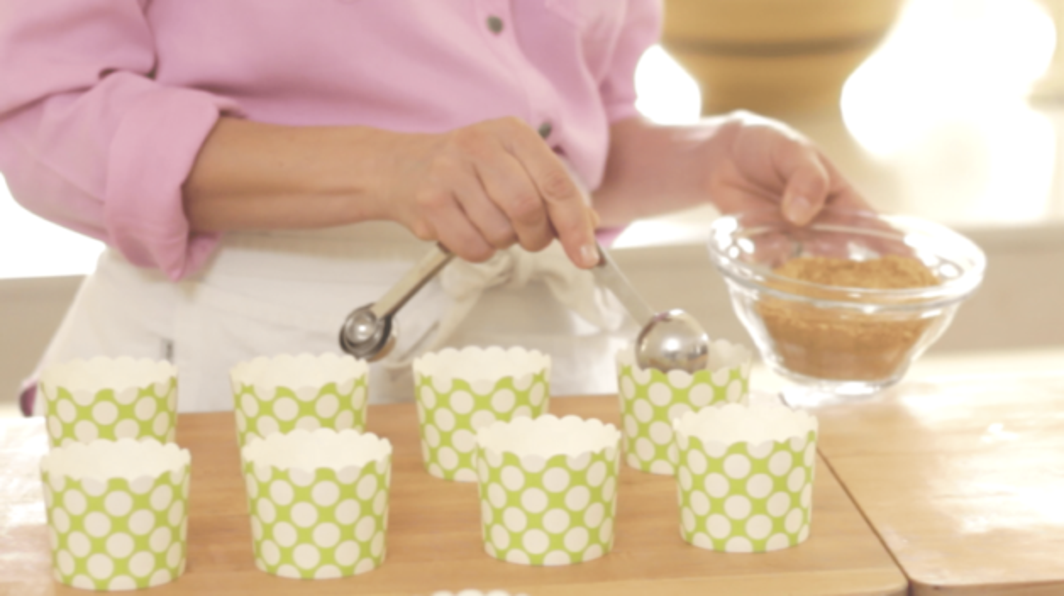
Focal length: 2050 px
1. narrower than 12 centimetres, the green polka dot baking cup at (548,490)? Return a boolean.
True
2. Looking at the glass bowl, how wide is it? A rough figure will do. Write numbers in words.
Twelve centimetres.
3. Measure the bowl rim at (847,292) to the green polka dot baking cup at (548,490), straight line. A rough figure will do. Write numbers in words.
Twenty-five centimetres.
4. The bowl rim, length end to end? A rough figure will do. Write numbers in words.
Fourteen centimetres.
